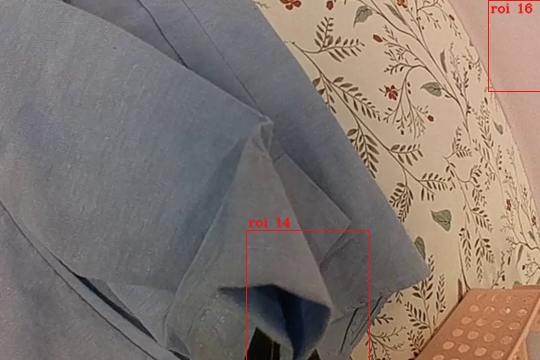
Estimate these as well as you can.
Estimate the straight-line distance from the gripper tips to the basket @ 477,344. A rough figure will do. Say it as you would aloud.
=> Two hundred seven millimetres
